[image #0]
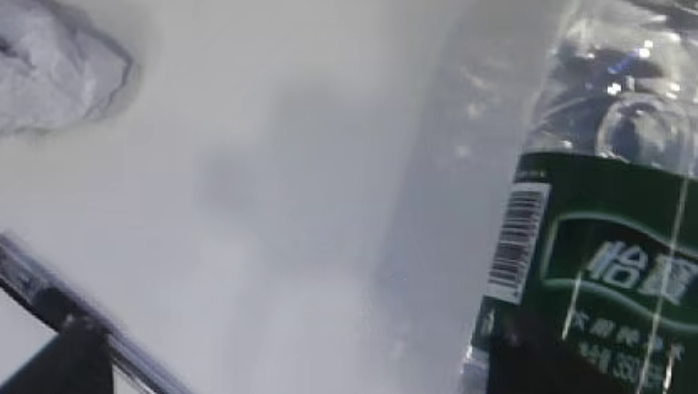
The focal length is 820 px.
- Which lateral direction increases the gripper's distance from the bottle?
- left
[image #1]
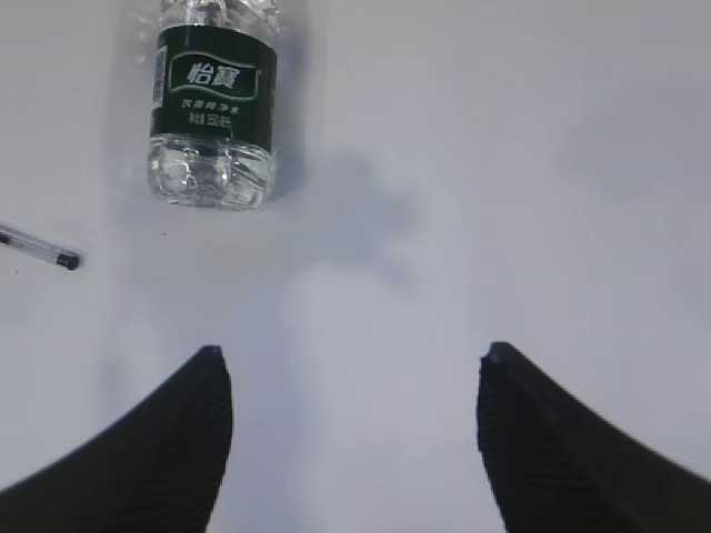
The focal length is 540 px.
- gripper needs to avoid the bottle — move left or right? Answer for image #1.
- right
